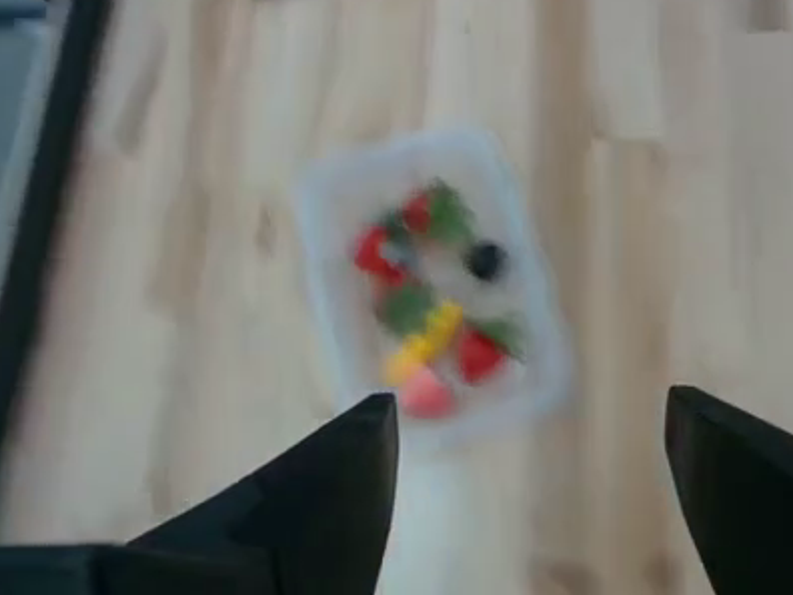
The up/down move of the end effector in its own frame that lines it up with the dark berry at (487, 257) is 5.4 centimetres down.
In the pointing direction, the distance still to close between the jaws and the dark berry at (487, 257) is 29.2 centimetres.
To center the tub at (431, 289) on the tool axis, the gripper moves 3.3 centimetres left and 6.8 centimetres down.
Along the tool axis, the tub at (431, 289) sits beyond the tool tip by 27.0 centimetres.
